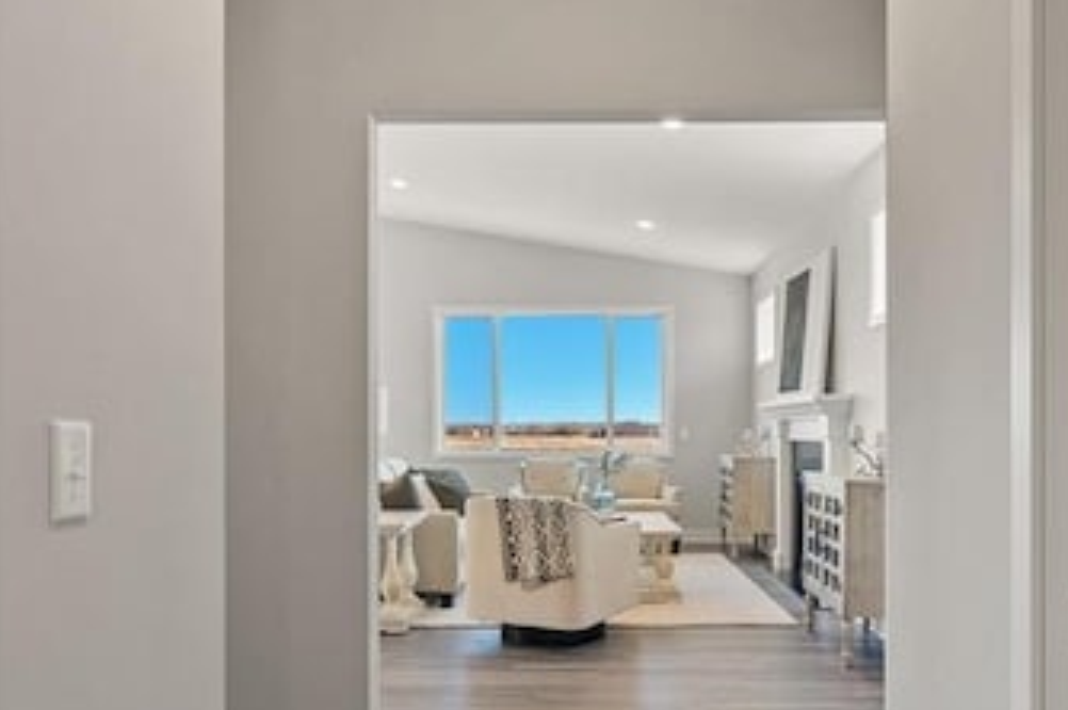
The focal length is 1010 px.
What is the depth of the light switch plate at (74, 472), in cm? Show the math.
Edge pixels: (70, 418), (70, 523)
True size ≈ 12.7 cm
Apparent size = 523 - 418 = 105 px
Depth = focal length × true size / apparent size = 1010 × 12.7 / 105 = 122.2 cm
